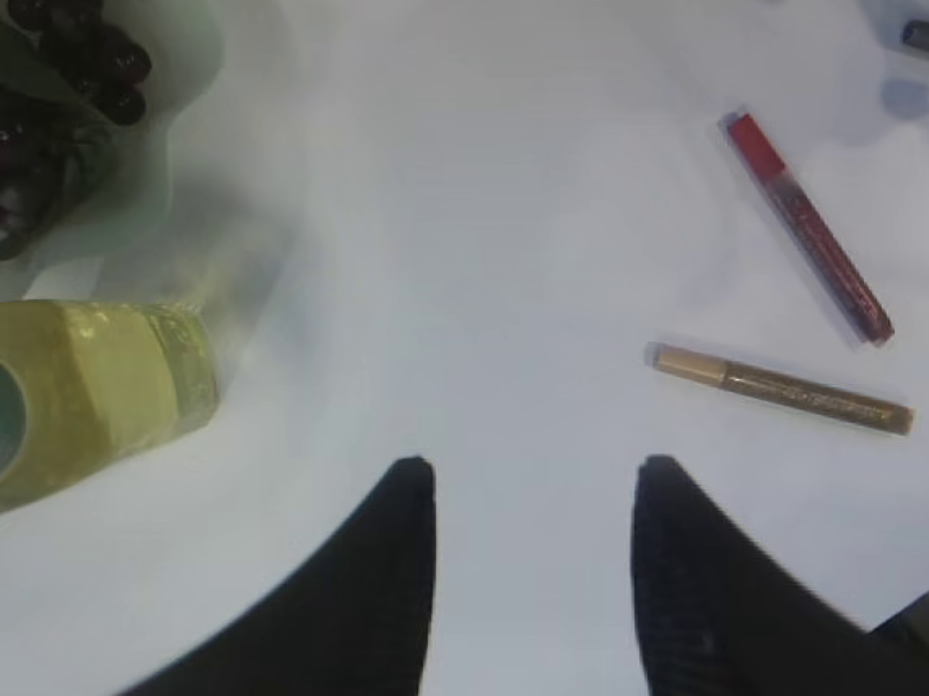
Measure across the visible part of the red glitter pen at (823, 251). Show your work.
Real size ≈ 12.9 cm
Opposite edges: (734, 119), (884, 341)
Apparent size = √((884 − 734)² + (341 − 119)²) = 268 px
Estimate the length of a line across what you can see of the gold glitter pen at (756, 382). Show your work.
Real size ≈ 12.7 cm
Opposite edges: (655, 356), (912, 423)
Apparent size = √((912 − 655)² + (423 − 356)²) = 266 px
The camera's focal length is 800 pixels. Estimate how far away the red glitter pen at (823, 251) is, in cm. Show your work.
Depth = focal length × real size / apparent size = 800 × 12.9 / 268 = 38.5 cm
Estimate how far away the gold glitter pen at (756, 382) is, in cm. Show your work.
Depth = focal length × real size / apparent size = 800 × 12.7 / 266 = 38.2 cm
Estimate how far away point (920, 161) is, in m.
0.402
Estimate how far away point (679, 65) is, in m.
0.393
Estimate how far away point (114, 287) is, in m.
0.368
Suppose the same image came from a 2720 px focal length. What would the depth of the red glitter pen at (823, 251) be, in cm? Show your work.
Depth = focal length × real size / apparent size = 2720 × 12.9 / 268 = 130.9 cm
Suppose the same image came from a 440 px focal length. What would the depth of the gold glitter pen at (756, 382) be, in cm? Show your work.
Depth = focal length × real size / apparent size = 440 × 12.7 / 266 = 21.0 cm
